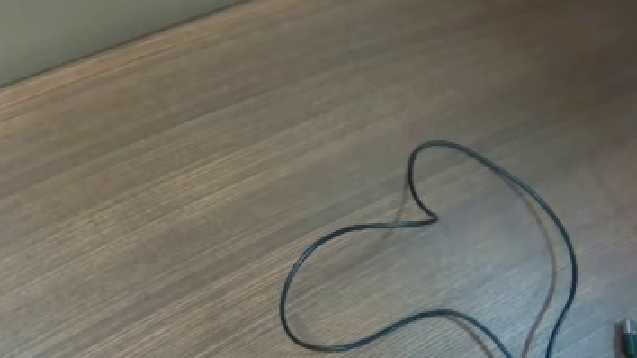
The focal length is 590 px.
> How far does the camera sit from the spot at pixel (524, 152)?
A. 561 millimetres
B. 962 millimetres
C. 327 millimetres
A.
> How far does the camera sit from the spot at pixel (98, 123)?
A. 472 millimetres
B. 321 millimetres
A.
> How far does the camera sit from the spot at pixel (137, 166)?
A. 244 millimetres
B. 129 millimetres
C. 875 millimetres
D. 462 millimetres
D.
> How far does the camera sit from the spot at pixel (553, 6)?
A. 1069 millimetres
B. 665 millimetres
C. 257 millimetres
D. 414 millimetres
B.
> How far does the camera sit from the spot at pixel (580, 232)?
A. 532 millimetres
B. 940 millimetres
A.
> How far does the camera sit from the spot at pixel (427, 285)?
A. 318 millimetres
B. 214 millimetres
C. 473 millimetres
C.
